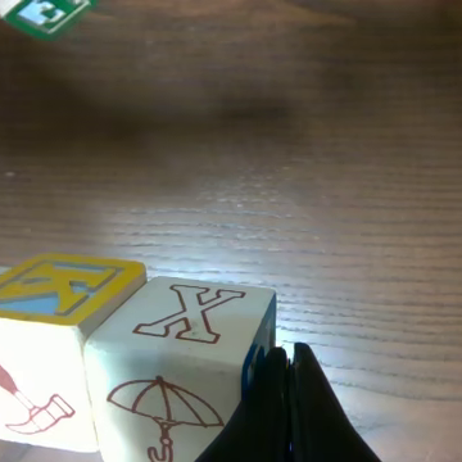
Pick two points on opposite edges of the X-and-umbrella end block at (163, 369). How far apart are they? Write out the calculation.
True size ≈ 3.4 cm
Edge pixels: (86, 369), (253, 369)
Size in the image = 253 - 86 = 167 px
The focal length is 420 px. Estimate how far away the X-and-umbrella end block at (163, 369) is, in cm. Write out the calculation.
Distance from the camera = focal length * true size / size in the image = 420 * 3.4 / 167 = 8.6 cm
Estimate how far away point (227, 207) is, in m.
0.19
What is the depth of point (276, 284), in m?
0.19
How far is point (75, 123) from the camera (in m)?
0.18
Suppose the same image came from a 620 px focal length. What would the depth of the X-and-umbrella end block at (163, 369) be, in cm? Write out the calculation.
Distance from the camera = focal length * true size / size in the image = 620 * 3.4 / 167 = 12.6 cm
